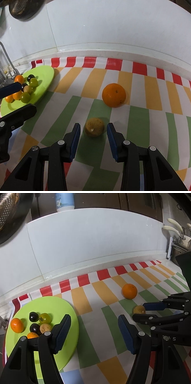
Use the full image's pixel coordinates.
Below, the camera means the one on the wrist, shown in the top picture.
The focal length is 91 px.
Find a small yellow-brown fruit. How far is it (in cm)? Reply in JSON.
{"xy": [94, 127], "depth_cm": 11.5}
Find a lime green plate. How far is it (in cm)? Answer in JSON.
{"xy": [45, 73], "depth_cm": 24.4}
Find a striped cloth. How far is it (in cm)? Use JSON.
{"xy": [158, 117], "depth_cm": 13.3}
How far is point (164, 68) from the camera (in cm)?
19.7
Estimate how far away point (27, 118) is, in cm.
8.7
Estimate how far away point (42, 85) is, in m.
0.212
